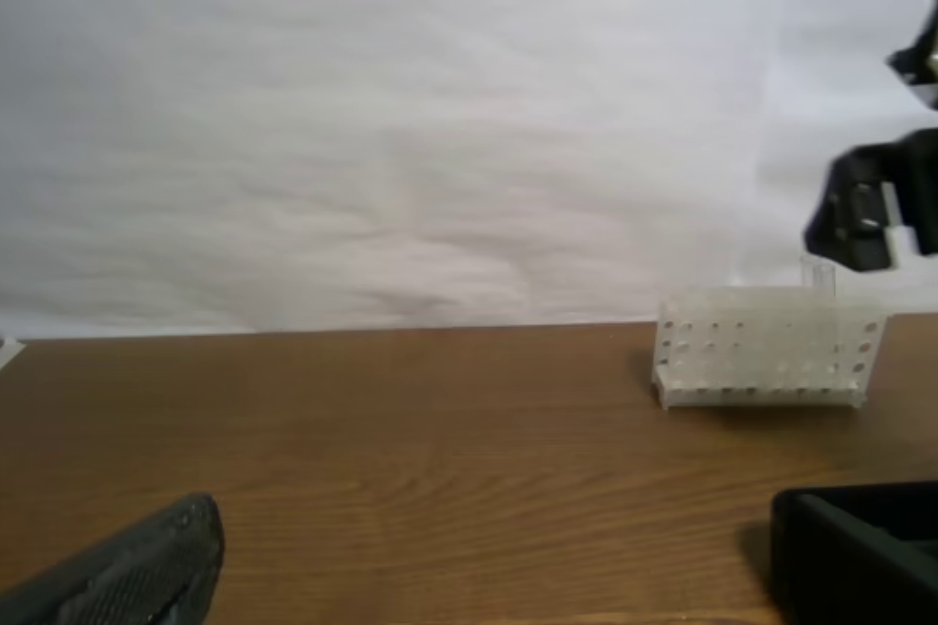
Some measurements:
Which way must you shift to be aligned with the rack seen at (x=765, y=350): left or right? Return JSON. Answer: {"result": "right"}
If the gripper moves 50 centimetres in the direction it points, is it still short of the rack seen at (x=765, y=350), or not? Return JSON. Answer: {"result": false}
